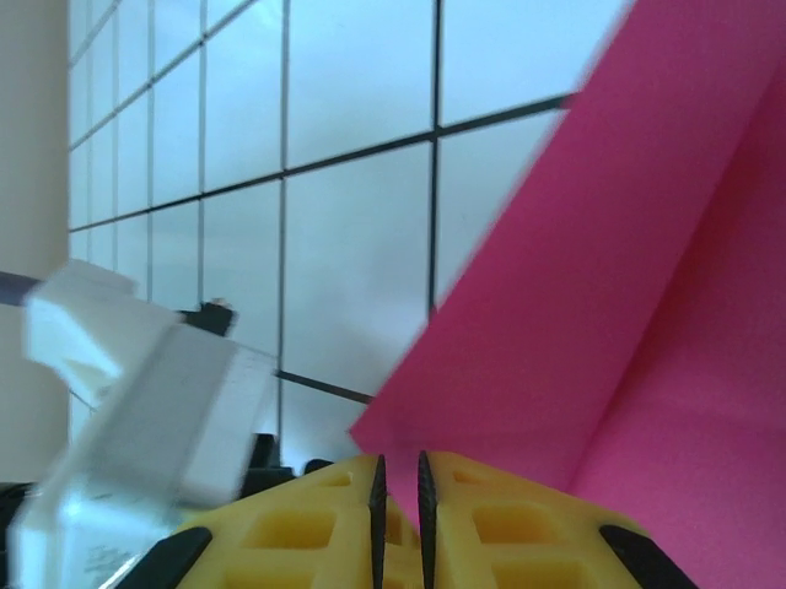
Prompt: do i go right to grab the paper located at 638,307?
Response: Yes

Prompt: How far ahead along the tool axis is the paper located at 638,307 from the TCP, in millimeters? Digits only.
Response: 30

